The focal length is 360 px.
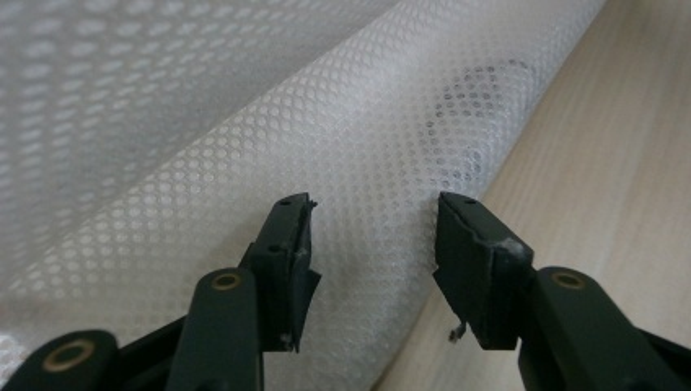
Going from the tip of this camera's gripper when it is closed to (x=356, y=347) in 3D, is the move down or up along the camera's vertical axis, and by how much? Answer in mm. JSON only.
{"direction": "down", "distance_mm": 32}

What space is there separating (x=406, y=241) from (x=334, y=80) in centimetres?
6.8

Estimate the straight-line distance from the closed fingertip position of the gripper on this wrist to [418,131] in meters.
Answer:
0.03

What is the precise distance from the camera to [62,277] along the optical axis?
0.309ft

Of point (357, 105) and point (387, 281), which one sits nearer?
point (387, 281)

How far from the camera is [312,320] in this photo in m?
0.09

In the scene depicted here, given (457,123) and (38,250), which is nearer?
(38,250)

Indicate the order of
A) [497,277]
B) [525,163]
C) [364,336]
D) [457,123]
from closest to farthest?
[497,277] → [364,336] → [457,123] → [525,163]

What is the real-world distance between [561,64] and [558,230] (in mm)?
76

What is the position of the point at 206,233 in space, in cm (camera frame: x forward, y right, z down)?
(10.7, -4.2, 1.2)

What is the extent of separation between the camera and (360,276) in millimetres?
97

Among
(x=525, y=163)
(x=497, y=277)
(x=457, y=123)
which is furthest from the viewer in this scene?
(x=525, y=163)

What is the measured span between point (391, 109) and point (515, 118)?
4.3cm

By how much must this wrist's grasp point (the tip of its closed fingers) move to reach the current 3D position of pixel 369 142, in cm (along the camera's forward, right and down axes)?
(1.0, -0.1, -2.6)

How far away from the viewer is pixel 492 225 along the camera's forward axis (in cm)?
7.8

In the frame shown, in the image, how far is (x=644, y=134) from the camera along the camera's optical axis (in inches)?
5.52

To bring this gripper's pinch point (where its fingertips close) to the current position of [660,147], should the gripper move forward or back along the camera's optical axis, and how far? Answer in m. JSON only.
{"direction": "forward", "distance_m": 0.024}

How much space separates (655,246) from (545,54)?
80 mm

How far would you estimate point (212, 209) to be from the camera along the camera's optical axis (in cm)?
11.0

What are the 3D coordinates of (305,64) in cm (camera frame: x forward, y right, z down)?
(12.6, -1.4, -4.7)

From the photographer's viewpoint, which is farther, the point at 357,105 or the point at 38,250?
the point at 357,105

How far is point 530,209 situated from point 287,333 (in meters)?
0.10

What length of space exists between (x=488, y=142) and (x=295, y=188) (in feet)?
0.21

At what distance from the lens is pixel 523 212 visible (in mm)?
129

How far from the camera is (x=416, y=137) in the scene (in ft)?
0.39

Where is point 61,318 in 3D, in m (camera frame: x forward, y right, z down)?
(0.092, -0.075, 0.032)

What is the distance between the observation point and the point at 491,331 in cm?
7.4
